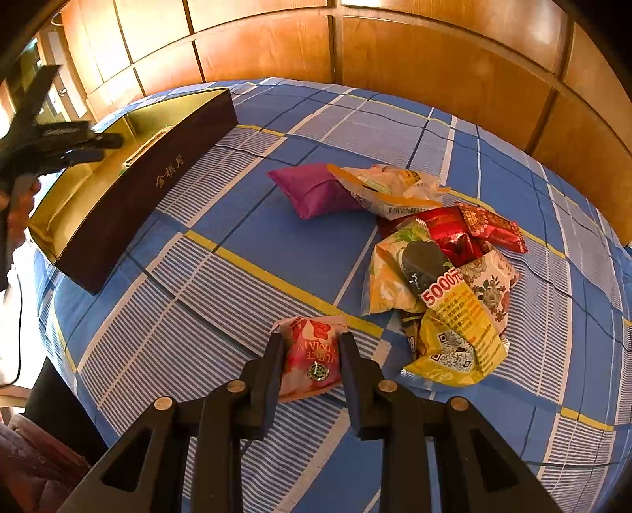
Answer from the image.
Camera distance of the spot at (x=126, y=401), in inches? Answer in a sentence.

Measured from the camera, the spot at (x=126, y=401) is 4.5 in away.

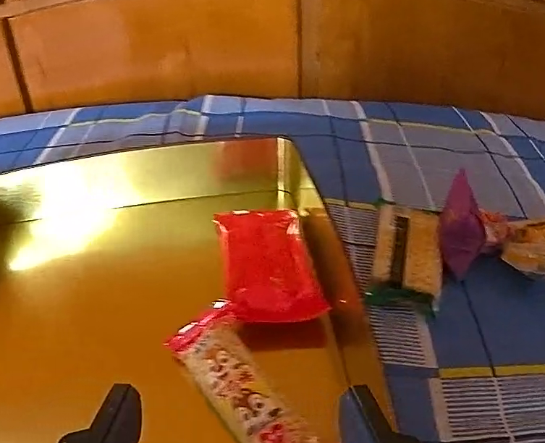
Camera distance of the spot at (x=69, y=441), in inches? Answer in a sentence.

Measured from the camera, the spot at (x=69, y=441) is 3.1 in away.

